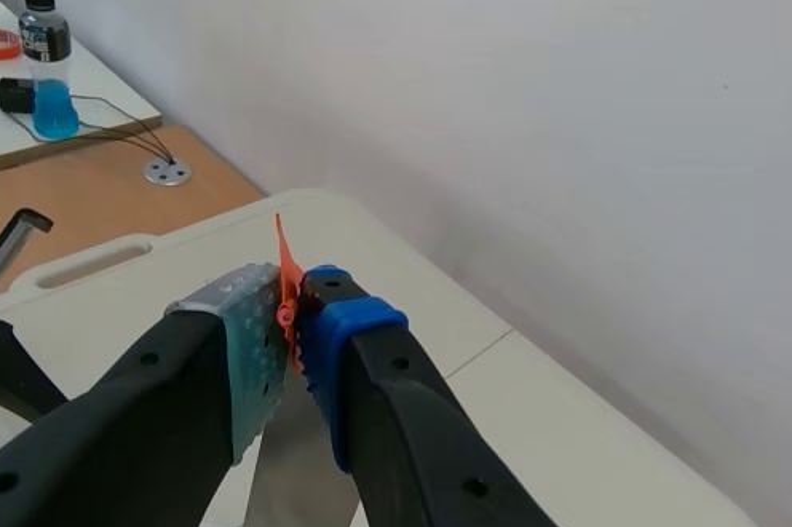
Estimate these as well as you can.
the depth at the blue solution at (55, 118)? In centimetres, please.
98.4

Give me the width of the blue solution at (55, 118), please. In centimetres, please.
5.9

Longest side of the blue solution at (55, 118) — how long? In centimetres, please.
8.9

